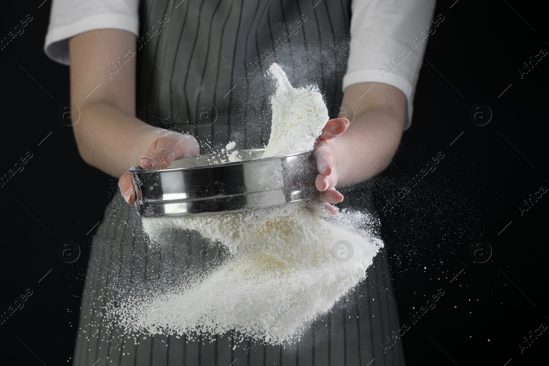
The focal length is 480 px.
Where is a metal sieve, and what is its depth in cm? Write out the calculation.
Pixel: (225, 183)
Endpoints: (136, 188), (317, 173)
Span in pixels = √((317 − 136)² + (188 − 173)²) = 182 px
Actual span ≈ 20.5 cm
Distance from the camera = focal length × actual span ÷ span in pixels = 480 × 20.5 ÷ 182 = 54.1 cm
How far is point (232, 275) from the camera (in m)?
0.668
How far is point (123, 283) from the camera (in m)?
0.769
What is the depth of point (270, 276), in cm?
65.3
